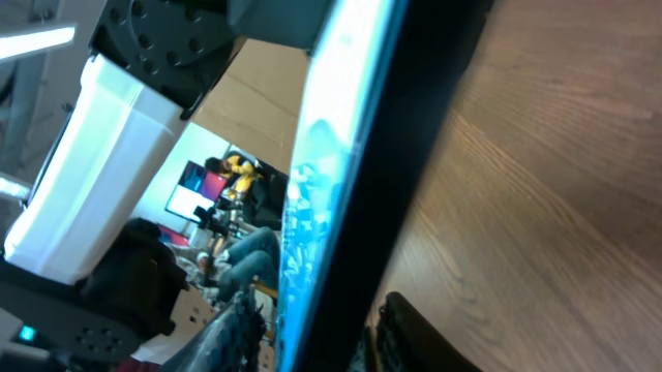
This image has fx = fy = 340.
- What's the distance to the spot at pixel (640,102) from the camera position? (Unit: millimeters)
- about 370 millimeters
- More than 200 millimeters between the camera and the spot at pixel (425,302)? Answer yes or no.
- yes
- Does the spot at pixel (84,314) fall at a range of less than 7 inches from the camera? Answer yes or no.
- no
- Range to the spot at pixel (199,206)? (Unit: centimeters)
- about 314.1 centimeters
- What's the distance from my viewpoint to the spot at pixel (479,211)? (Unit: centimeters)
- about 49.8 centimeters
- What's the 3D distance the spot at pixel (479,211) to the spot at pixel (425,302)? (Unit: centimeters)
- about 15.9 centimeters
